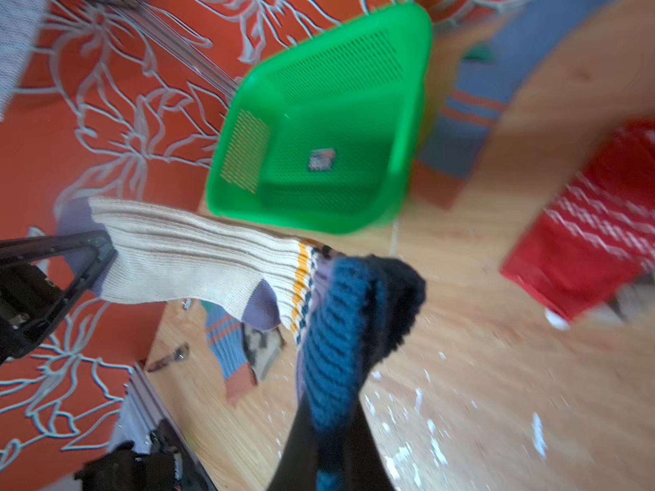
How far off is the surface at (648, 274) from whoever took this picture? Approximately 21.0 centimeters.
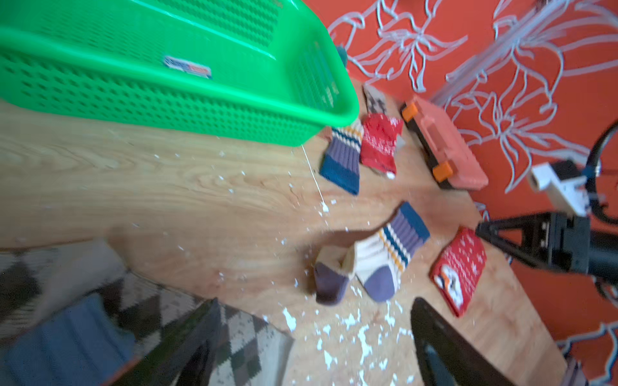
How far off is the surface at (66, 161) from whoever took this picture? Approximately 17.7 centimeters.
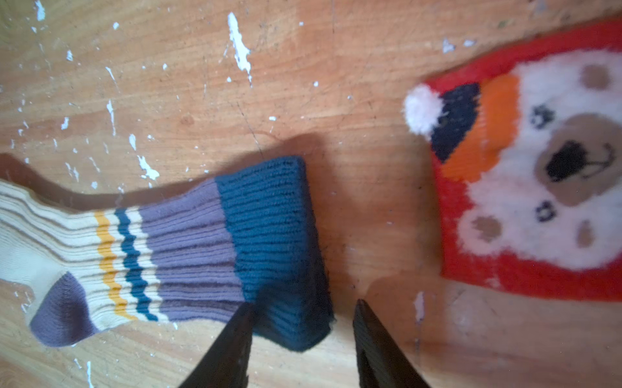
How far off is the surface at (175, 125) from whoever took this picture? Approximately 12.6 centimeters.
